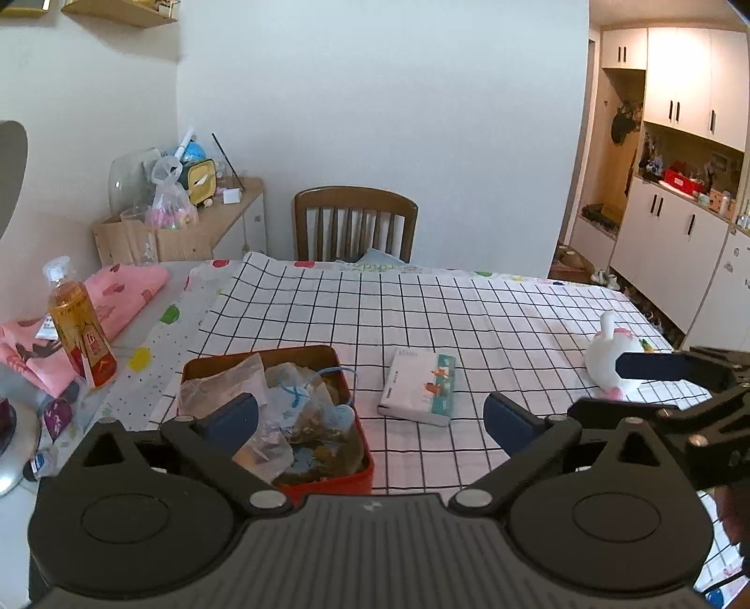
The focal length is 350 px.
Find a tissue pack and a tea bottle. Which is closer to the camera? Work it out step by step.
Tissue pack: pixel (419, 389), depth ≈ 41.7 cm
Tea bottle: pixel (79, 337), depth ≈ 34.5 cm
Comparison: 34.5 < 41.7
Closer: tea bottle
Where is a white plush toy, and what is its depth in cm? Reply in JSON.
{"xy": [609, 356], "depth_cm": 42.4}
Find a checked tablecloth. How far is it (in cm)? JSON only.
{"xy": [422, 309], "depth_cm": 60.9}
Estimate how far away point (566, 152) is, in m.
1.218
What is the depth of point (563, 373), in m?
0.482
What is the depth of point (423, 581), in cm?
3.7
